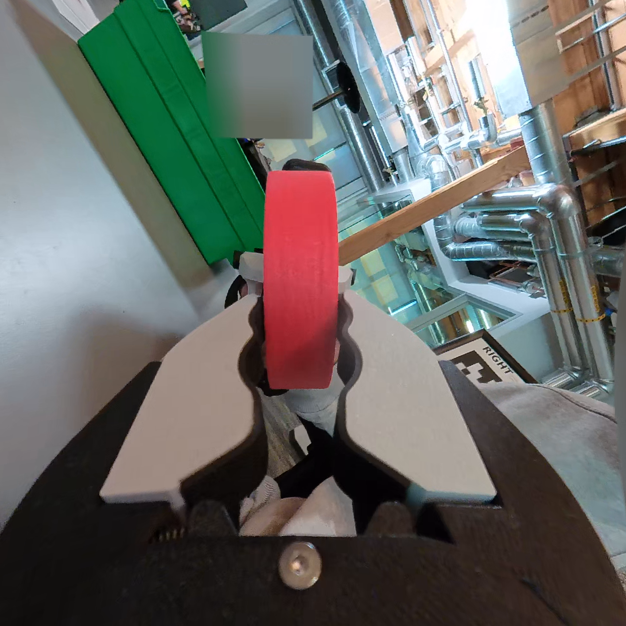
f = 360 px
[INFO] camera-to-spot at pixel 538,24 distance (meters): 2.24
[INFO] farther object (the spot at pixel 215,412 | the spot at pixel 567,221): spot at pixel 567,221
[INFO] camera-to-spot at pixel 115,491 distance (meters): 0.06
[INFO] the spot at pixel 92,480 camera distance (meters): 0.06
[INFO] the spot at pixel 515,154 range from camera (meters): 2.95
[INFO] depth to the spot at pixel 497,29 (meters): 2.31
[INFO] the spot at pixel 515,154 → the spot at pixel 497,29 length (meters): 0.95
